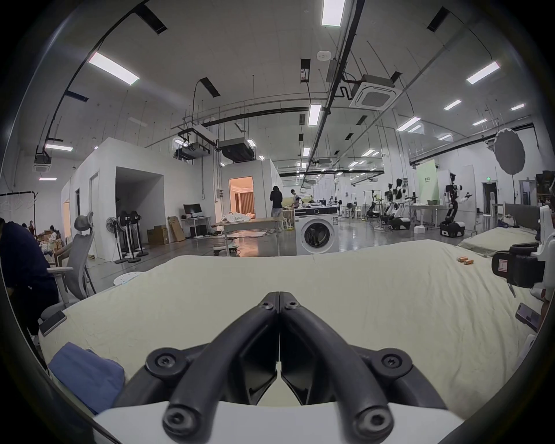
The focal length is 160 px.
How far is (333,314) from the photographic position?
40.2 cm

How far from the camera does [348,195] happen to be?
7.894 meters

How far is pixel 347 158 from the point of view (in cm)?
817.0

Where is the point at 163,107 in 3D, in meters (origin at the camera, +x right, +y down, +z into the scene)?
(-4.516, -4.536, 4.315)

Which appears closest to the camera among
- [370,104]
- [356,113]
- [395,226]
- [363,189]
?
[370,104]

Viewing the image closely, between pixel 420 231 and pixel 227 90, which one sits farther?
pixel 227 90

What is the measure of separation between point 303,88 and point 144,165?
6015 mm

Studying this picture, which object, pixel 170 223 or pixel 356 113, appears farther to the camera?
pixel 356 113

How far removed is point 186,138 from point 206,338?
22.632 ft

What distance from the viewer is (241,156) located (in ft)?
20.941

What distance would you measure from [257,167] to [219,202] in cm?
230.3

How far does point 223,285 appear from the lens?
63.7 cm

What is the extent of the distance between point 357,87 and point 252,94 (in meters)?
4.081

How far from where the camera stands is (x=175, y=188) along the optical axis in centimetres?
516.4

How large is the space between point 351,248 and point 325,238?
117.4 centimetres

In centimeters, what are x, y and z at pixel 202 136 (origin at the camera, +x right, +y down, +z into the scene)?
(-257.8, -293.0, 472.6)

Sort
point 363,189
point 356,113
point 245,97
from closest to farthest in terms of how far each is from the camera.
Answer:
point 245,97 < point 356,113 < point 363,189

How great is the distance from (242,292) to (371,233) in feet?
15.115

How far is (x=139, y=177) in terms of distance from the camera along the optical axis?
13.303ft

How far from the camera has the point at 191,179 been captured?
20.276 feet

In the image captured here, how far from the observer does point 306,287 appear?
1.963 ft

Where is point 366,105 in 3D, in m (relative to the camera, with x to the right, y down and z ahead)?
(2.176, -2.877, 2.992)

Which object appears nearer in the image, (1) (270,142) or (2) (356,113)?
(2) (356,113)
